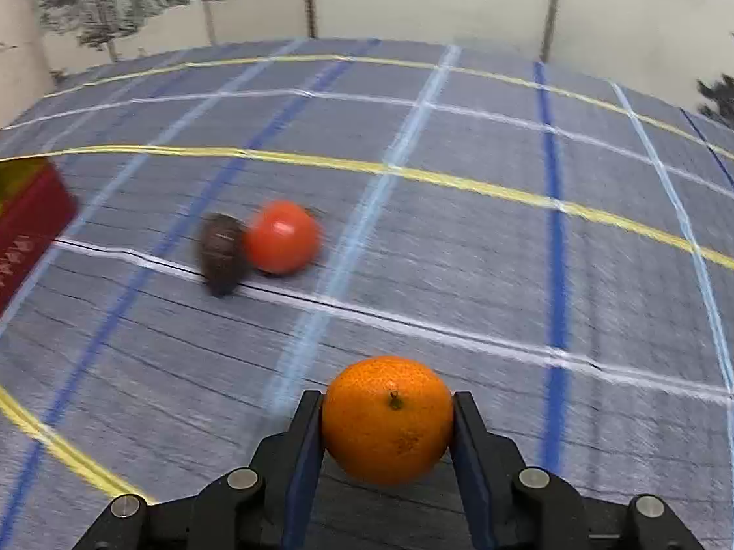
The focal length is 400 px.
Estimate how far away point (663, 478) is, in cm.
12.1
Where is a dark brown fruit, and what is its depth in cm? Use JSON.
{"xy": [223, 256], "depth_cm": 16.1}
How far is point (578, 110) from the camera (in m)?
0.317
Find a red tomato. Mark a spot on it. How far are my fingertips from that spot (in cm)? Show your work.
Where the fingertips would meet: at (388, 410), depth ≈ 12.9 cm
Red tomato: at (281, 239), depth ≈ 16.9 cm
Forward = object depth − fingertip depth = 16.9 − 12.9 = 4.0 cm
Right of the fingertips ≈ -4.6 cm
Down from the fingertips ≈ -6.3 cm
Straight-line distance = √(forward² + right² + down²) = √(4.0² + (-4.6)² + (-6.3)²) = 8.8 cm
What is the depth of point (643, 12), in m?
0.467
